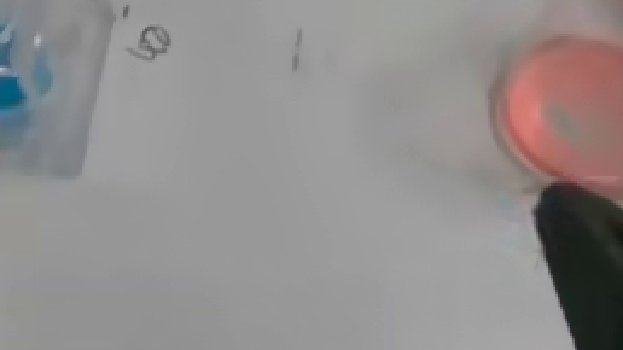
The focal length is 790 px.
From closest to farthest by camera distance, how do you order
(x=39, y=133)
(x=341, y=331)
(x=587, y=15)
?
(x=341, y=331)
(x=39, y=133)
(x=587, y=15)

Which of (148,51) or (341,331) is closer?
(341,331)

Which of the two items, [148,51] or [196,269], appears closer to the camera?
[196,269]

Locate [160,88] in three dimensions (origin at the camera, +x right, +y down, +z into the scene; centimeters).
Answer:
(-6.4, -3.6, 32.8)

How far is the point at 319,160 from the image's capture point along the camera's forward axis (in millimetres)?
317

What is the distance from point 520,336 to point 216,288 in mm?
110

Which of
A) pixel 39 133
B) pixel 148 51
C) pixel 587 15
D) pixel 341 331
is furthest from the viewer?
pixel 587 15

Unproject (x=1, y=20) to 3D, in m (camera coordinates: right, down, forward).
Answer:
(-0.102, -0.051, 0.249)

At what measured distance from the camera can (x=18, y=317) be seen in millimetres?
278

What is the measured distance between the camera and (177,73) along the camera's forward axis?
0.332 m

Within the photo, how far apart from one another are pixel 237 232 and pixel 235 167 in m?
0.028

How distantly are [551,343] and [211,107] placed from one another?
0.157 meters

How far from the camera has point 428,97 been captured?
334 millimetres

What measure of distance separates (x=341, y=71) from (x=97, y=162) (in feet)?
0.355

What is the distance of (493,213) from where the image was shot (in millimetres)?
312

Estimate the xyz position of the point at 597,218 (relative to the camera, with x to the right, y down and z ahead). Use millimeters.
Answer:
(38, 6, 112)

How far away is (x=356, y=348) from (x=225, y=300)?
50mm

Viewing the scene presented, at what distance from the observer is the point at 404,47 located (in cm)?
34.5

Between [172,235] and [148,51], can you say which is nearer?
[172,235]

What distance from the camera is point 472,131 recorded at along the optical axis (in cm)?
32.8

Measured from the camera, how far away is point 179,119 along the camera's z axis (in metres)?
0.321

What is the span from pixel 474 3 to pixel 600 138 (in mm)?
79

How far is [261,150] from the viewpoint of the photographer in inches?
12.50
